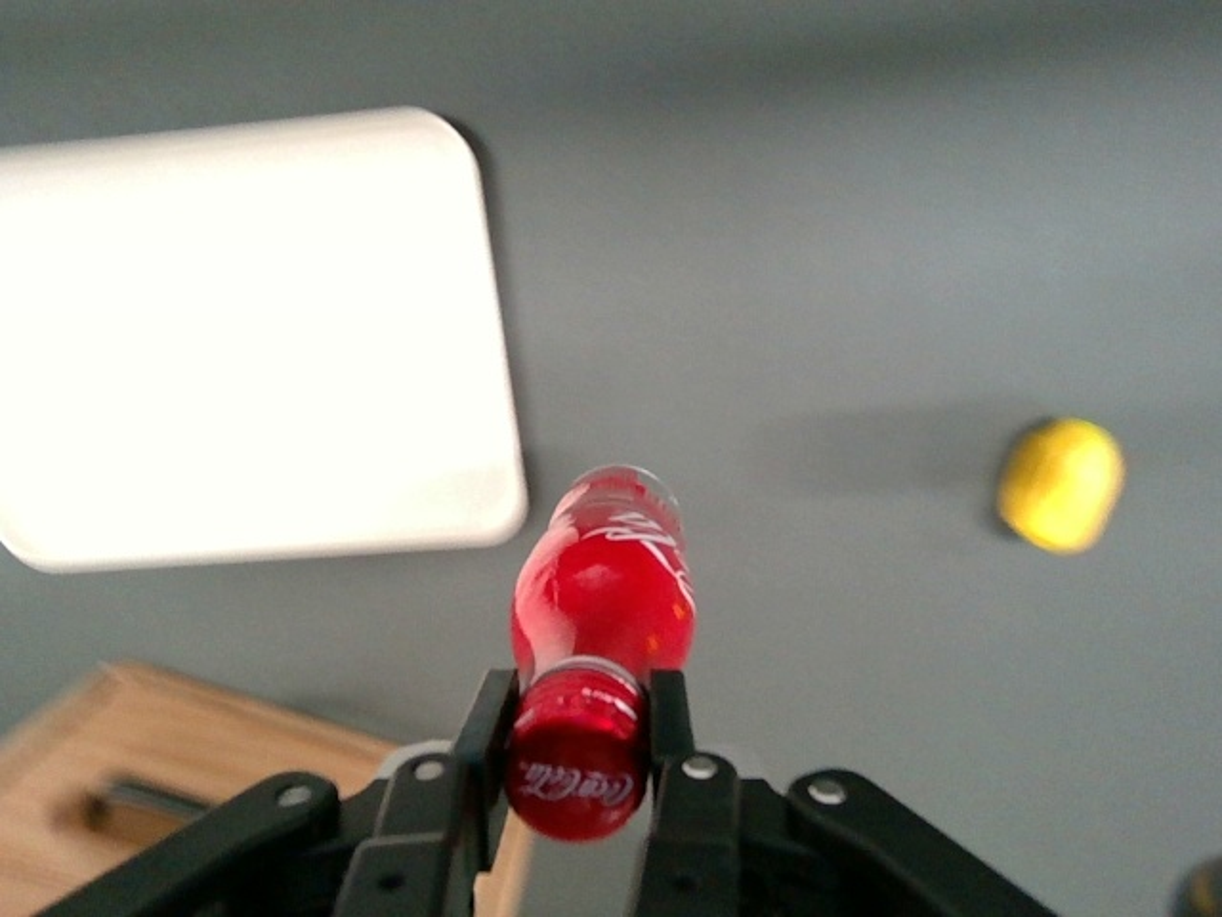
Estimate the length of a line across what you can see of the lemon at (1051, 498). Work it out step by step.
Actual span ≈ 8.0 cm
Endpoints: (1031, 543), (1086, 421)
Span in the image = √((1086 - 1031)² + (543 - 421)²) = 134 px
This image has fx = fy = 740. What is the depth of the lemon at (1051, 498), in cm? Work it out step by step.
Distance = focal length × actual span / span in the image = 740 × 8.0 / 134 = 44.2 cm
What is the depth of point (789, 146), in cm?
41.7
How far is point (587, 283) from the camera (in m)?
0.446
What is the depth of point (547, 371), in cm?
46.5
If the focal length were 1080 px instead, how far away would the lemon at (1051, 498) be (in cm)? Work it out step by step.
Distance = focal length × actual span / span in the image = 1080 × 8.0 / 134 = 64.5 cm
